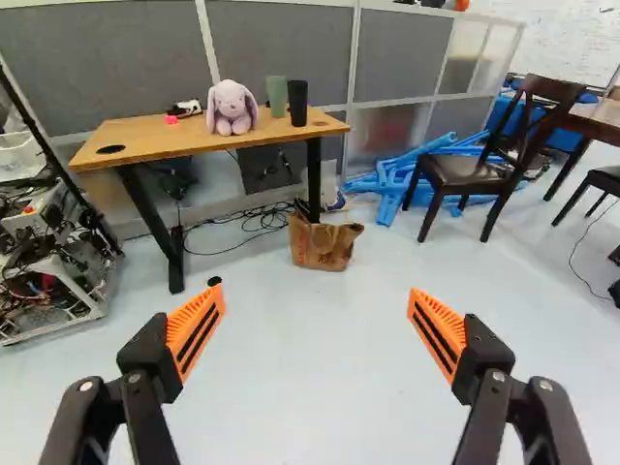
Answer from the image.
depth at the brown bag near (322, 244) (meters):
1.2
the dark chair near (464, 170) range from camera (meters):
1.4
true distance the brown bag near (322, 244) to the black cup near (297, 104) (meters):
0.7
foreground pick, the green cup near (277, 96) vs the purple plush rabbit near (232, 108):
purple plush rabbit
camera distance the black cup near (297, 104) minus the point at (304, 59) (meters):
-0.4
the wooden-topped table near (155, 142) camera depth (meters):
0.9
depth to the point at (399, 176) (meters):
1.9
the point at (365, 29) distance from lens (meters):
1.4
